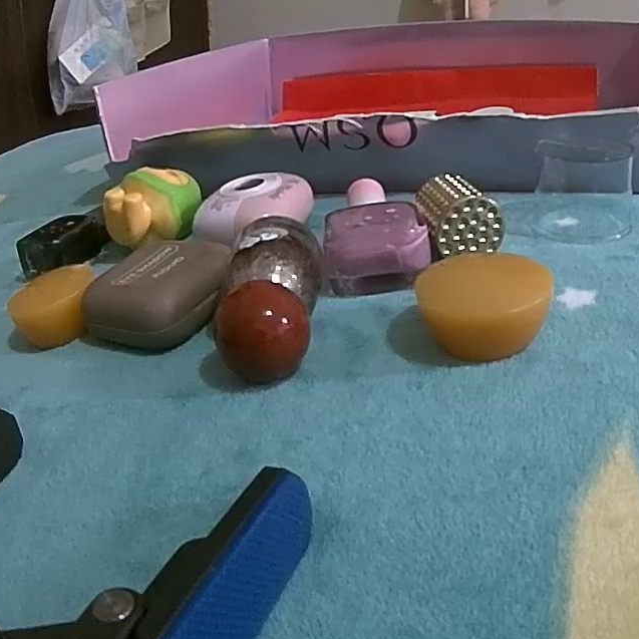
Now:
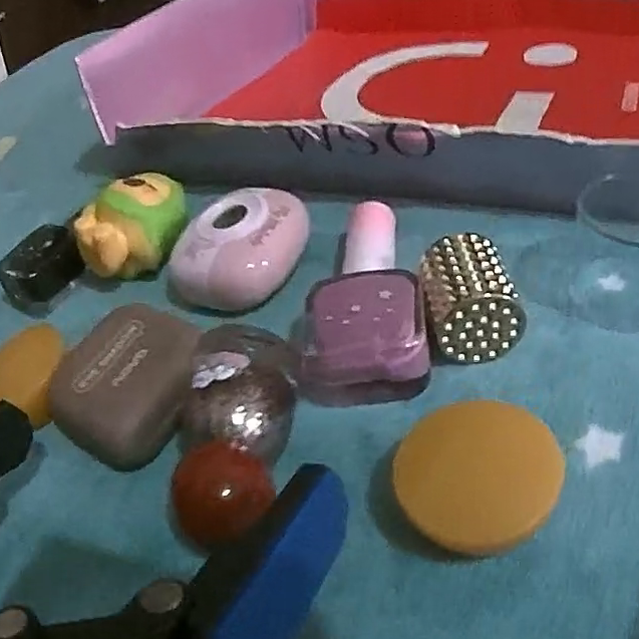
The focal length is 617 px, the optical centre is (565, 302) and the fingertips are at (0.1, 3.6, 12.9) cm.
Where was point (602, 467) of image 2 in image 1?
[581, 309]
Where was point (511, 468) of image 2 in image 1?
[511, 281]
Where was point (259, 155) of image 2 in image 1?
[261, 164]
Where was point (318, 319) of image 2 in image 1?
[336, 227]
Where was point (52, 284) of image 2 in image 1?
[73, 257]
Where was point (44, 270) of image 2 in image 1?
[67, 240]
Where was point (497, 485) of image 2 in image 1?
[504, 281]
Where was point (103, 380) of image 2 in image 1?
[143, 276]
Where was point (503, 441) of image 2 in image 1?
[505, 264]
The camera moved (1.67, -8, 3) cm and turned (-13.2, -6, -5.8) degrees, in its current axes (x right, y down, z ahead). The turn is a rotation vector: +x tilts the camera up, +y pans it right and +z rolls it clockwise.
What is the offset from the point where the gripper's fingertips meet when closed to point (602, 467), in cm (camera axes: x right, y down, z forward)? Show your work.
In image 1: (581, 309)
Lens distortion: small
Corrected for the turn = (581, 309) rotated by (13.2, 6, 5.8) degrees = (654, 169)
Disparity in y = 169 - 467 = -298 px
Pixels from centre = 169 - 302 = -133 px
Depth = (focal length × move down - pixels from centre × move ahead) / disparity = (617 × (-8) - (-133) × 3) / (-298) = (-4936 - (-399)) / (-298) = -4537 / (-298) = 15.2 cm
Right of the camera = (x - centre x) × depth / focal length = (602 - 565) × 15.2 / 617 = 0.9 cm
Down from the camera = (y - centre y) × depth / focal length = (467 - 302) × 15.2 / 617 = 4.1 cm
From the fingertips = (right, down, depth) - fingertips = (0.9, 4.1, 15.2) - (0.1, 3.6, 12.9) = (0.8, 0.5, 2.3) cm
Would closing now pinch that exact spot? no
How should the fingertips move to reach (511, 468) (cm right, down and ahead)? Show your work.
In image 1: (511, 281)
Lens distortion: small
Corrected for the turn = (511, 281) rotated by (13.2, 6, 5.8) degrees = (585, 133)
Disparity in y = 133 - 468 = -335 px
Pixels from centre = 133 - 302 = -169 px
Depth = (focal length × move down - pixels from centre × move ahead) / disparity = (617 × (-8) - (-169) × 3) / (-335) = (-4936 - (-507)) / (-335) = -4429 / (-335) = 13.2 cm
Right of the camera ≈ -1.2 cm
Down from the camera ≈ 3.7 cm
From the fingertips = (right, down, depth) - fingertips = (-1.2, 3.7, 13.2) - (0.1, 3.6, 12.9) = (-1.3, 0.1, 0.3) cm
Would closing now pinch that exact spot? yes
